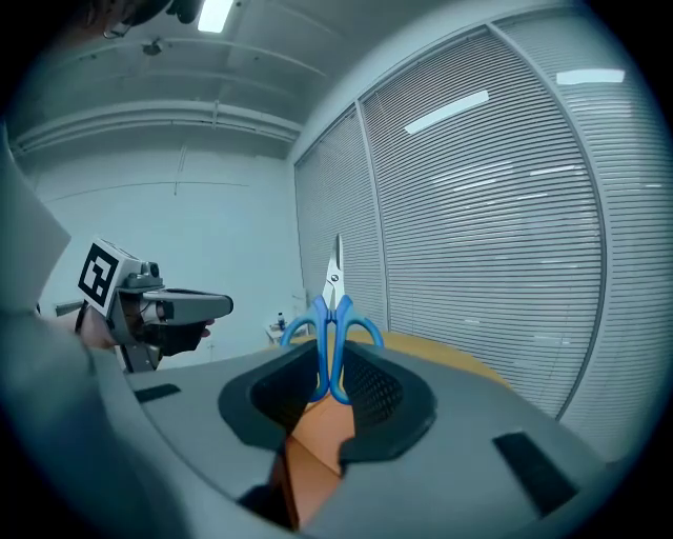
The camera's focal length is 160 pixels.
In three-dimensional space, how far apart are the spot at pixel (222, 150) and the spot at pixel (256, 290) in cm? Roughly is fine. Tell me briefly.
Looks like 179 cm.
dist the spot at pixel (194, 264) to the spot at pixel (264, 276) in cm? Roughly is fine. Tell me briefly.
Estimated: 79 cm.
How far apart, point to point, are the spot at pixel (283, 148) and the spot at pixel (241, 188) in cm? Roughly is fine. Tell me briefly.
89 cm or so.
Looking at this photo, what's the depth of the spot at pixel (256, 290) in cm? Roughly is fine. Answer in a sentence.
The camera is 171 cm from the spot at pixel (256, 290).
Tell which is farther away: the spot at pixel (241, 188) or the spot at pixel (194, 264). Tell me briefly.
The spot at pixel (241, 188), I'd say.
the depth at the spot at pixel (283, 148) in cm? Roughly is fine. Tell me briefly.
Close to 191 cm.
